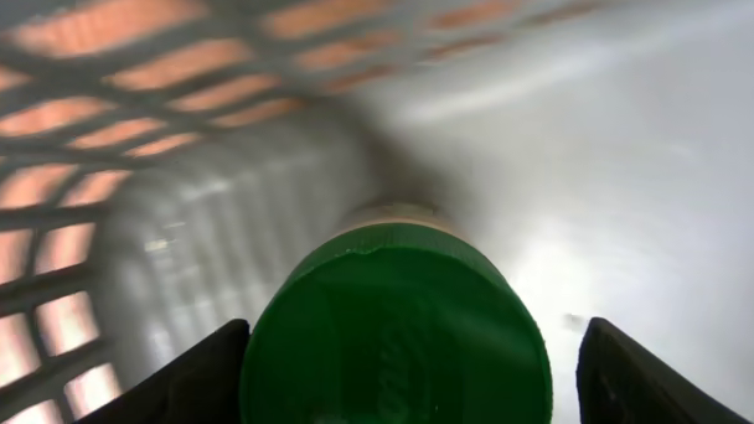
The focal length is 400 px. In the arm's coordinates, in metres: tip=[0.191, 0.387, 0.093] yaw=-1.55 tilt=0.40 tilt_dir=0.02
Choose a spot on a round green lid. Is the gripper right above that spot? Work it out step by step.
Round green lid: at (396, 331)
Where the gripper would land: (391, 344)
Offset right in the picture ≈ 0.000 m
Offset up in the picture ≈ 0.011 m
Picture right, in the arm's axes = (cos(yaw), sin(yaw)) = (cos(-1.55), sin(-1.55)) = (0.021, -1.000)
Picture up, in the arm's axes = (-sin(yaw), cos(yaw)) = (1.000, 0.021)
Move = offset right × picture right + offset up × picture up = 0.000 × (0.021, -1.000) + 0.011 × (1.000, 0.021) = (0.011, 0.000) m
New position = tip + move = (0.191, 0.387) + (0.011, 0.000) = (0.202, 0.387) m
Length of the move = √(0.011² + 0.000²) = 0.011 m
Lined up (within 0.02 m)? 0.011 < 0.02, so yes
